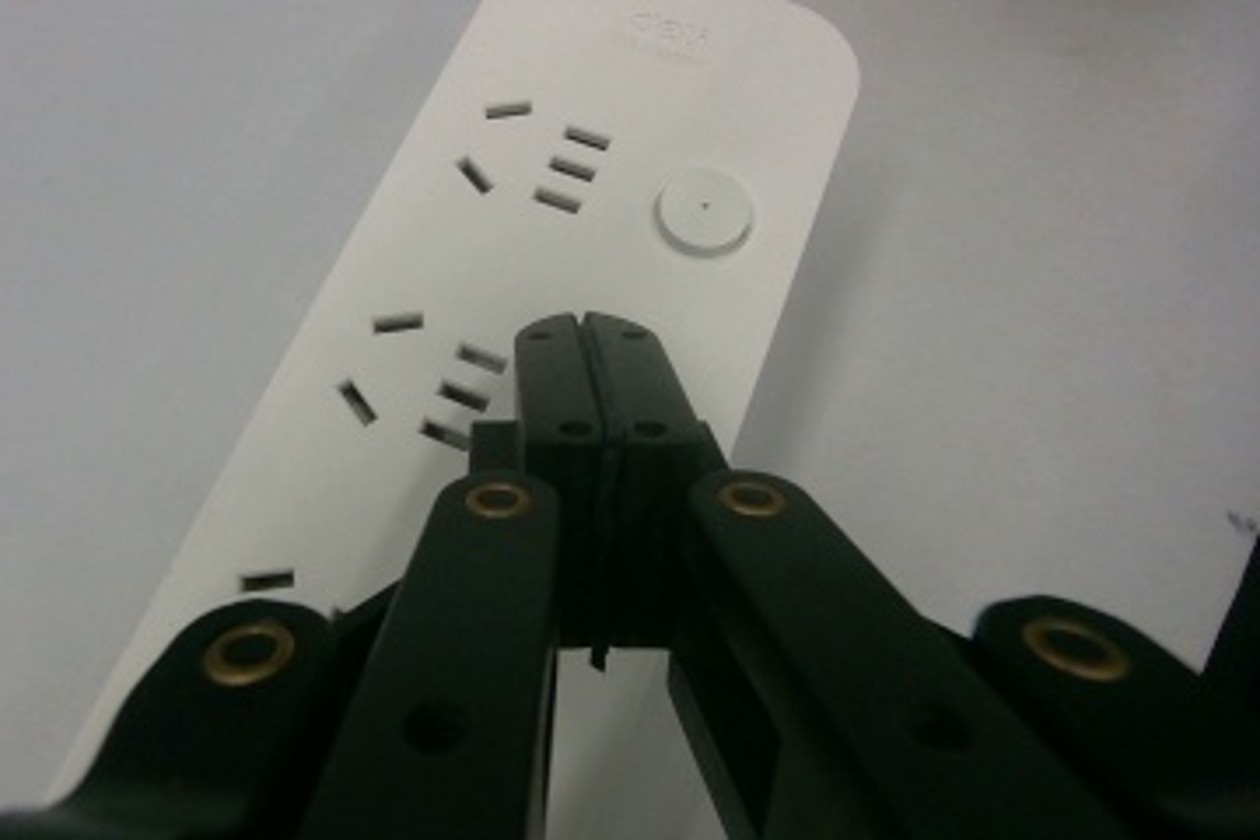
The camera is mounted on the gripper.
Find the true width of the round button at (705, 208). 0.6 in
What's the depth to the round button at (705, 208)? 4.7 in
